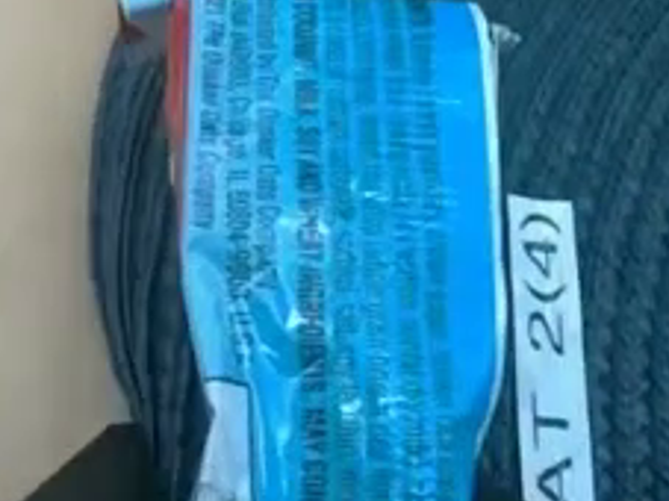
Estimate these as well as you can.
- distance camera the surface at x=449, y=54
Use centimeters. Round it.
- 10 cm
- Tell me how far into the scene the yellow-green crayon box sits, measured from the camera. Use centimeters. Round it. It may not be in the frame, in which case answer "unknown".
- unknown
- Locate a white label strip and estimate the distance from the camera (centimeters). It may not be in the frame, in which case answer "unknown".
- x=546, y=352, 12 cm
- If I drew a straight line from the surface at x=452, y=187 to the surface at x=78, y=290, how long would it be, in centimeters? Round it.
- 5 cm
